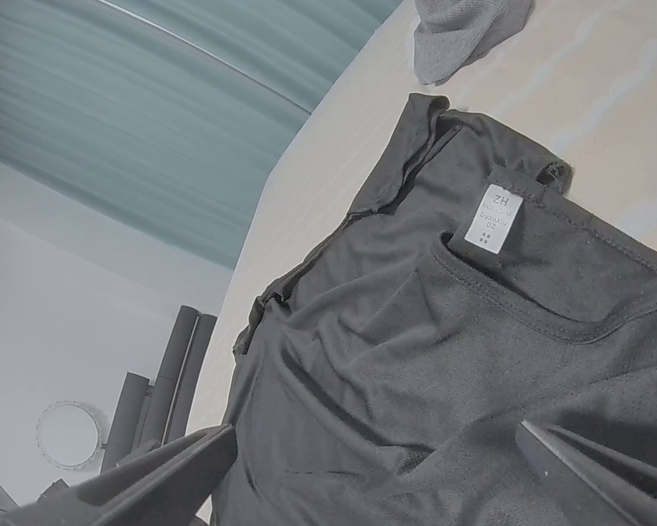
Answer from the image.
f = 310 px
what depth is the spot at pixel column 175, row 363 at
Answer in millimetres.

Estimated at 2093 mm.

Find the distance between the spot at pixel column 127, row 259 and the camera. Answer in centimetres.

225 cm from the camera.

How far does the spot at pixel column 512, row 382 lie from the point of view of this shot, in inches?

About 5 in from the camera.

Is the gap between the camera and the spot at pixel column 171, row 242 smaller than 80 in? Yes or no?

no

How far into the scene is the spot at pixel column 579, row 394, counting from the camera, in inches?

About 4 in from the camera.

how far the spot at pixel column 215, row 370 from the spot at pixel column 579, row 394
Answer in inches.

32 in

